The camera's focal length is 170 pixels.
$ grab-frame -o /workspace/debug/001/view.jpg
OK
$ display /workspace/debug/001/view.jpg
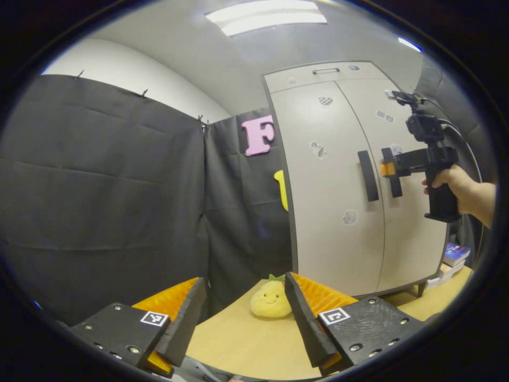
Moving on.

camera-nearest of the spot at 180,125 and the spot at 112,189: spot at 112,189
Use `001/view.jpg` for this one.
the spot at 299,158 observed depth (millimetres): 479
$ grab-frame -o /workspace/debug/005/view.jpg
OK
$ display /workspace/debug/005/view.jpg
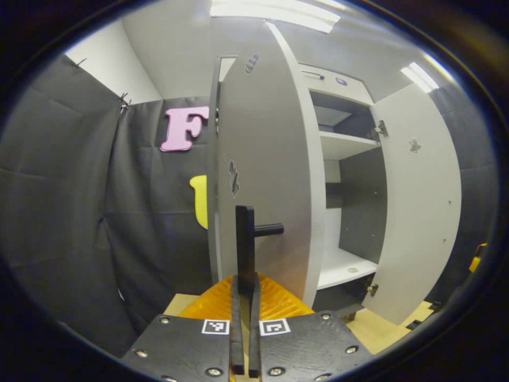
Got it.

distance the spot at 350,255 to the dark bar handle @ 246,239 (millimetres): 268
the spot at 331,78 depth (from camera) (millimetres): 186
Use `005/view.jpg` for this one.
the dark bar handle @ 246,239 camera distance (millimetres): 101
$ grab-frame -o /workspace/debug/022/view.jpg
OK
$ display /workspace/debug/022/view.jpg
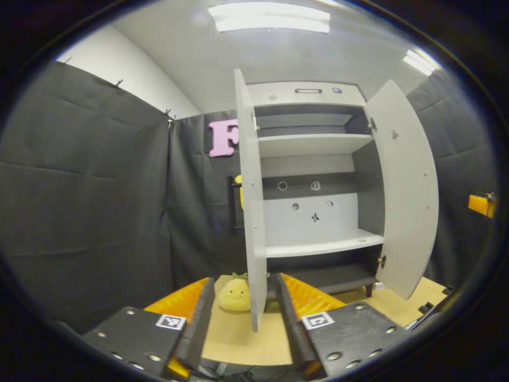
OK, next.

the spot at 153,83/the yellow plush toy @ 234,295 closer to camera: yellow plush toy @ 234,295
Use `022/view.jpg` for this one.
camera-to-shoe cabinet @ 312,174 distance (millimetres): 370
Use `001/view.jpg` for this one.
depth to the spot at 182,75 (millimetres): 1679
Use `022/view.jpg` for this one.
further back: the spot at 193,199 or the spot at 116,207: spot at 193,199
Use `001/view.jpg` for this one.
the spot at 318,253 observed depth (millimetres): 426
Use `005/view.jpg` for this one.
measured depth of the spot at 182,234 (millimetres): 361
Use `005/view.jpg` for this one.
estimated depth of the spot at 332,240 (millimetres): 307
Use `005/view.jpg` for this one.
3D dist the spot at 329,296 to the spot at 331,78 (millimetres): 426
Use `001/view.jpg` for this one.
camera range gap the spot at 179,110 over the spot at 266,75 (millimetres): 533
